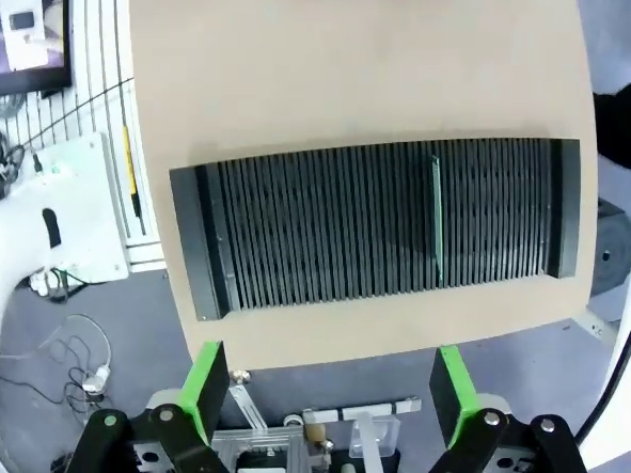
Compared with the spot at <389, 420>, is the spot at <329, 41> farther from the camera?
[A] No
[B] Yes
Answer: [A] No
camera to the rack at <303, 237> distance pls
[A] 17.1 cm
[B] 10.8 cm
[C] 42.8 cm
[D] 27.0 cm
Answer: [C] 42.8 cm
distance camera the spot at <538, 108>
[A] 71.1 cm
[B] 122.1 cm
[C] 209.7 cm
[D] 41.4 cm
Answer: [D] 41.4 cm
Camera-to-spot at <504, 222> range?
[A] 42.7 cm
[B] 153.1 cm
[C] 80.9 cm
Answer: [A] 42.7 cm
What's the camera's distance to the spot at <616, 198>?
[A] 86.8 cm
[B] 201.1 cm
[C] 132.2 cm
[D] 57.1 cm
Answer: [C] 132.2 cm
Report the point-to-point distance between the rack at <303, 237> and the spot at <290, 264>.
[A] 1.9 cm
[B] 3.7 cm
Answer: [B] 3.7 cm
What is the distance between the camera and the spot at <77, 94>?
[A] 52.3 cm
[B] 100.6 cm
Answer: [A] 52.3 cm
